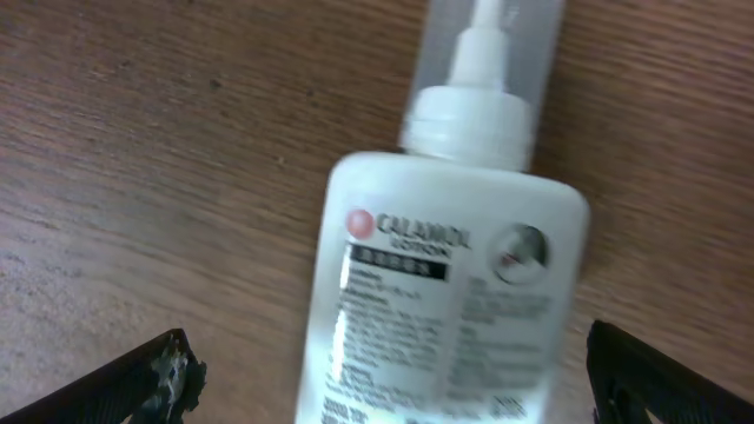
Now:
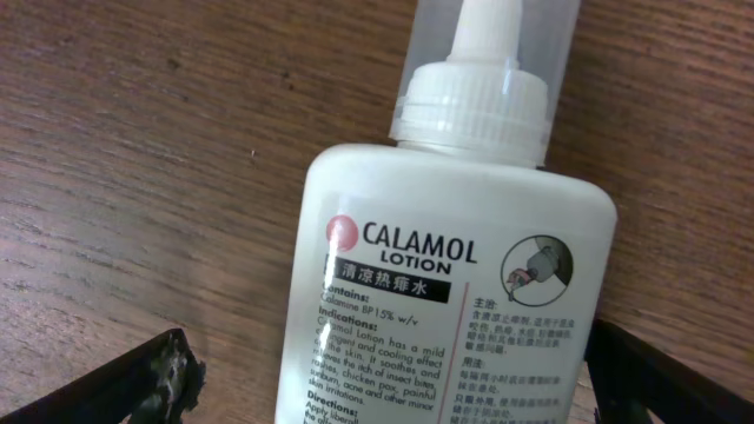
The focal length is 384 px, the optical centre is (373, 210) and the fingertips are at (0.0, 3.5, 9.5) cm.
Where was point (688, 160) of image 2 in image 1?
[656, 166]
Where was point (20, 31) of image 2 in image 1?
[86, 57]
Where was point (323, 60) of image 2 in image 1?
[342, 81]
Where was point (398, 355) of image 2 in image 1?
[406, 325]
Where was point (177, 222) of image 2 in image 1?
[212, 218]
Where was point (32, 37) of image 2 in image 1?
[96, 62]
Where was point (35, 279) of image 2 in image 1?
[91, 268]
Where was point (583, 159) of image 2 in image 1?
[567, 165]
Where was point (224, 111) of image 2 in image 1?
[257, 124]
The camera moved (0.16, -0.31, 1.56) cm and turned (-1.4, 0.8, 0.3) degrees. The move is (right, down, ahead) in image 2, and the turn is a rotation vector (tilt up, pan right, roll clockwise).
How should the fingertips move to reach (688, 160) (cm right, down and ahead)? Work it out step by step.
In image 1: (656, 166)
Lens distortion: small
With the camera's turn undone = (656, 166) rotated by (1.4, -0.8, -0.3) degrees = (648, 156)
Shift in x = 648 − 688 = -40 px
Pixels from centre = 648 − 373 = 275 px
Depth = (focal length × move right − pixels from centre × move ahead) / shift = (384 × 0.16 − 275 × 1.56) / (-40) = (61.44 − 429) / (-40) = -367.56 / (-40) = 9.2 cm
Right of the camera ≈ 7.7 cm
Down from the camera ≈ -1.2 cm
Offset = (right, down, depth) − fingertips = (7.7, -1.2, 9.2) − (0.0, 3.5, 9.5) = (7.7, -4.7, -0.3) cm
Would closing now pinch that exact spot? no
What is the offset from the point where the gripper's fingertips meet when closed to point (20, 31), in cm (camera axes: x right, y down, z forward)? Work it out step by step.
In image 1: (86, 57)
Lens distortion: small
With the camera's turn undone = (86, 57) rotated by (1.4, -0.8, -0.3) degrees = (74, 46)
Shift in x = 74 − 20 = 54 px
Pixels from centre = 74 − 373 = -299 px
Depth = (focal length × move right − pixels from centre × move ahead) / shift = (384 × 0.16 − (-299) × 1.56) / 54 = (61.44 − (-466.44)) / 54 = 527.88 / 54 = 9.8 cm
Right of the camera = (x − centre x) × depth / focal length = (20 − 373) × 9.8 / 384 = -9.0 cm
Down from the camera = (y − centre y) × depth / focal length = (31 − 210) × 9.8 / 384 = -4.6 cm
Offset = (right, down, depth) − fingertips = (-9.0, -4.6, 9.8) − (0.0, 3.5, 9.5) = (-9.0, -8.1, 0.3) cm
Would closing now pinch that exact spot? no
